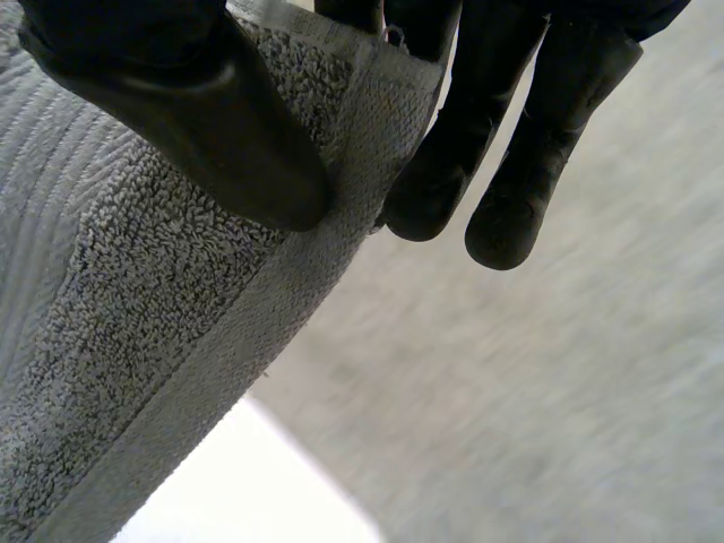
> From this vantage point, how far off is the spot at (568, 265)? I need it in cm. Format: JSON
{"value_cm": 61.8}
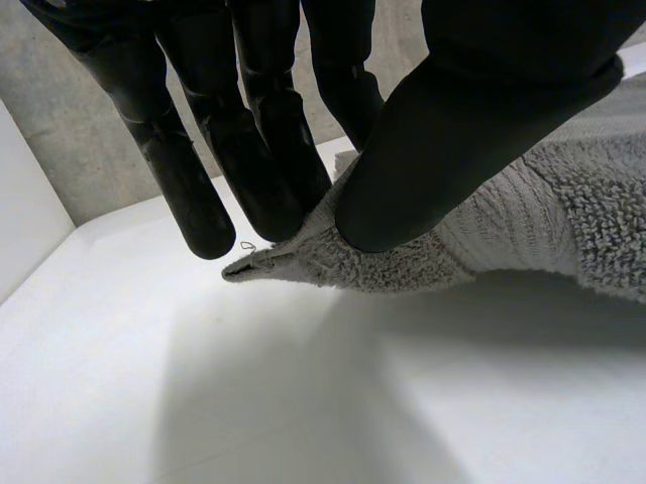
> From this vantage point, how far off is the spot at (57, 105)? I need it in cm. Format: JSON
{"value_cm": 55.5}
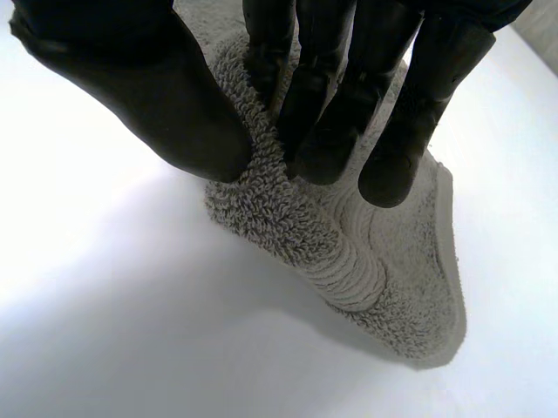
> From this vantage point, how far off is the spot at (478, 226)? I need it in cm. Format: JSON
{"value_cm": 32.5}
